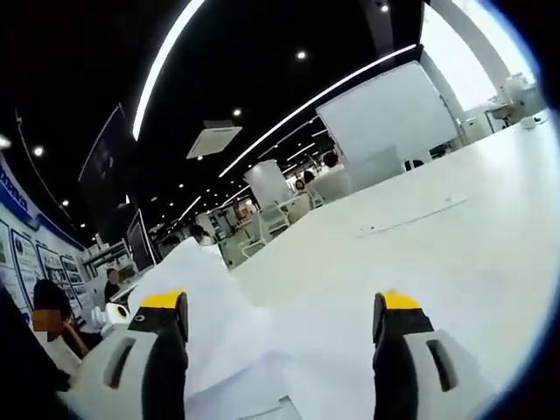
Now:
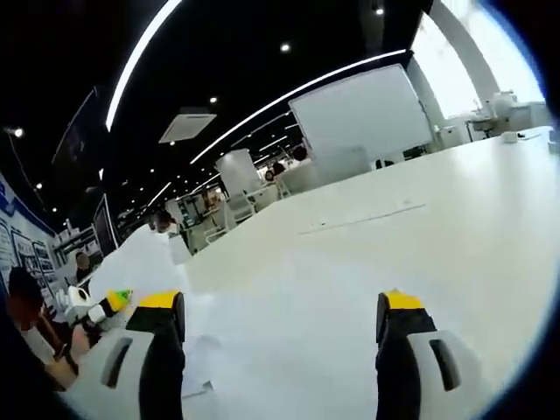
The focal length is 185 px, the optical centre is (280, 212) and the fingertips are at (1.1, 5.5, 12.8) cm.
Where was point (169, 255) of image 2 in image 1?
[224, 267]
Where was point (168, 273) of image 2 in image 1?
[222, 287]
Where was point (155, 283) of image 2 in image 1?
[208, 297]
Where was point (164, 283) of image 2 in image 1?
[219, 297]
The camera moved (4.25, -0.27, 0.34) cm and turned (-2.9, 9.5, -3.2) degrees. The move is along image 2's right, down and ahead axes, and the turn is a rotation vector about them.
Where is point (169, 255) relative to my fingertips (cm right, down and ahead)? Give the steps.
Same point in image 1: (224, 267)
Lens distortion: too large to triangulate
Depth ≈ 27.6 cm
Right of the camera ≈ -19.6 cm
Down from the camera ≈ 7.6 cm
From the fingertips = (right, down, depth) − fingertips = (-19.6, 7.6, 27.6) − (1.1, 5.5, 12.8) = (-20.7, 2.1, 14.8) cm
Between the fingers? no
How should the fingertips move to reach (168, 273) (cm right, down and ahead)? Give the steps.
Same point in image 1: (222, 287)
Lens distortion: too large to triangulate
Depth ≈ 25.3 cm
Right of the camera ≈ -18.6 cm
Down from the camera ≈ 10.1 cm
From the fingertips = (right, down, depth) − fingertips = (-18.6, 10.1, 25.3) − (1.1, 5.5, 12.8) = (-19.7, 4.6, 12.5) cm
Between the fingers? no
